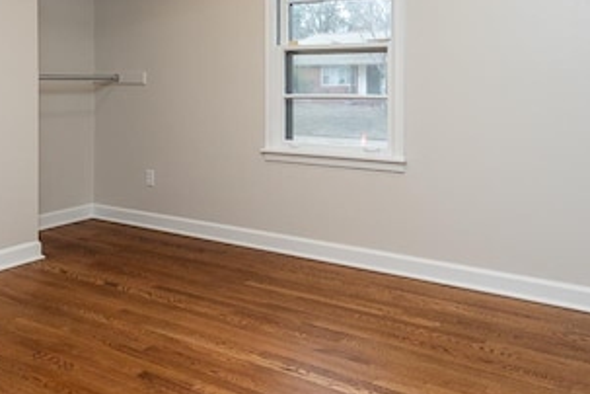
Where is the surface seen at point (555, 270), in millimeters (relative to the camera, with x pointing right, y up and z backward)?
(1368, -364, -3529)

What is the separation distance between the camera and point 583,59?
327 centimetres

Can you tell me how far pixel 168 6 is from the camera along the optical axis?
4.64 meters

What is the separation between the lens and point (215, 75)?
4506 millimetres

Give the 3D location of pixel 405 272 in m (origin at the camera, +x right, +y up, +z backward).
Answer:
(0.66, -0.43, -3.97)

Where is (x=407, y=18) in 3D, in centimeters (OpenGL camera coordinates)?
(67, 107, -372)

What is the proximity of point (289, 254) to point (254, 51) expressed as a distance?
4.63 ft

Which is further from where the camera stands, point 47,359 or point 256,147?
point 256,147

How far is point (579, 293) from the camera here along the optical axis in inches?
137

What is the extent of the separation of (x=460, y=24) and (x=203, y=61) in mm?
1892

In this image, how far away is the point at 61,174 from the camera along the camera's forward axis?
16.6 ft

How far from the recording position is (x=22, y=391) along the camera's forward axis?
248 centimetres

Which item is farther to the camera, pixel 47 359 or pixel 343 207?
pixel 343 207

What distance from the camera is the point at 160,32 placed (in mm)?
4708

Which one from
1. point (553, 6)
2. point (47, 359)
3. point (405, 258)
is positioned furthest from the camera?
point (405, 258)

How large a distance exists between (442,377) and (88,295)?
6.30 feet

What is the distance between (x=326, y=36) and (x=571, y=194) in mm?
1765

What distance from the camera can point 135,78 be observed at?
4904 millimetres

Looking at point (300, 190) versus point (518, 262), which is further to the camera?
point (300, 190)

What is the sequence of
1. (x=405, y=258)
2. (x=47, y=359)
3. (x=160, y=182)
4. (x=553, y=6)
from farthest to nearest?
1. (x=160, y=182)
2. (x=405, y=258)
3. (x=553, y=6)
4. (x=47, y=359)

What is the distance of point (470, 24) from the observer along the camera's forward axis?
11.6 feet

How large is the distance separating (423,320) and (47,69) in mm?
3412

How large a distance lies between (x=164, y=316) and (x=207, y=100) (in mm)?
1861
